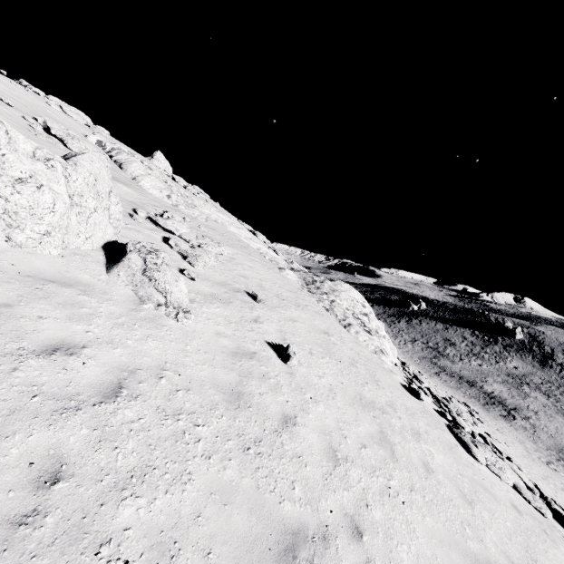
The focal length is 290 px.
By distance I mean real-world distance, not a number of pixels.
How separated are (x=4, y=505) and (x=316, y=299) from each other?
53.7 ft

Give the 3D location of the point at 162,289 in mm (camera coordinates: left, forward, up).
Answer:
(3021, 7359, -204)

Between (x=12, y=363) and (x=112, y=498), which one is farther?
(x=12, y=363)

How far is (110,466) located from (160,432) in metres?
0.80

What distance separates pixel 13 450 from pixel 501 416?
4436 cm

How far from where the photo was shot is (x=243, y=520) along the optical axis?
3673 millimetres

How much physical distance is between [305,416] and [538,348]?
78.7 meters

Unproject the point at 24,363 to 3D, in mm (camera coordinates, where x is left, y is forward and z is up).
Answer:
(3594, 4043, -1136)

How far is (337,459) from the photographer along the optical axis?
572 cm

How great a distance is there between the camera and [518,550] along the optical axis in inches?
255

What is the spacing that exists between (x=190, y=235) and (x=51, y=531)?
1174 cm

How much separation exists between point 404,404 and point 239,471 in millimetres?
8673

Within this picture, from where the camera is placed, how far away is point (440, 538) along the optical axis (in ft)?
17.3

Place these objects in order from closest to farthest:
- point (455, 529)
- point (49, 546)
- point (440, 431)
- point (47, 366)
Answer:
point (49, 546) → point (47, 366) → point (455, 529) → point (440, 431)

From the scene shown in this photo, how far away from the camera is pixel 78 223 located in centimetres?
741

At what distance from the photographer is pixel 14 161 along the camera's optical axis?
5.57 m

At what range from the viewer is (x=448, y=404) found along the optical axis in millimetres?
15946

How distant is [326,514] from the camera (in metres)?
4.42

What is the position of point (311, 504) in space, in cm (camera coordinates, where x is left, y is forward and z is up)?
(-45, 443, -343)

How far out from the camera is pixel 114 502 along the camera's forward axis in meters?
3.13

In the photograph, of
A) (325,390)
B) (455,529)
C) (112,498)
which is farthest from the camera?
(325,390)

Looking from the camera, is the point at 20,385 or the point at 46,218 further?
the point at 46,218

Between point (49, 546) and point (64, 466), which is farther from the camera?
point (64, 466)
